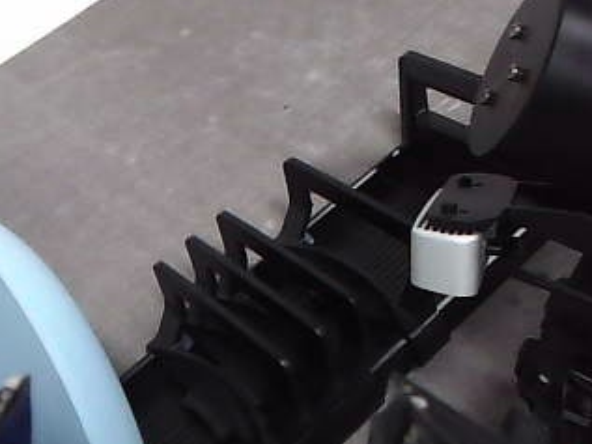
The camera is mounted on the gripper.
At what distance from the camera does pixel (45, 125) appear? About 70.1cm.
Can you tell how far pixel (549, 81) is from the camera? About 26.9cm.
is pixel (27, 49) nearer to camera compared to pixel (462, 357) No.
What distance is there between pixel (549, 81) and pixel (45, 125)? About 52.0cm.
If you measured straight from pixel (462, 357) to pixel (206, 314) with a ruler, what would you get? About 14.1cm.
Depth to pixel (206, 314), please. About 43.1cm.
Out of pixel (34, 237) and pixel (329, 413), which is closer in? Pixel (329, 413).
